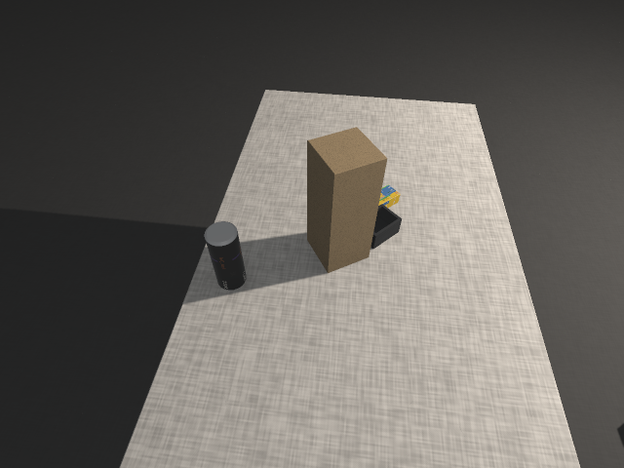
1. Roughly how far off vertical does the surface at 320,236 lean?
0 deg
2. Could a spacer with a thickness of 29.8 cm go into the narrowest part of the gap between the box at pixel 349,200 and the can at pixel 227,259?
no
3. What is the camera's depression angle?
48 deg
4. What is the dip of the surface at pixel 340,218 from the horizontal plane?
90 deg
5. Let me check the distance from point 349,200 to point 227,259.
22.2 cm
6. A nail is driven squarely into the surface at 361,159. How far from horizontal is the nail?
90 deg
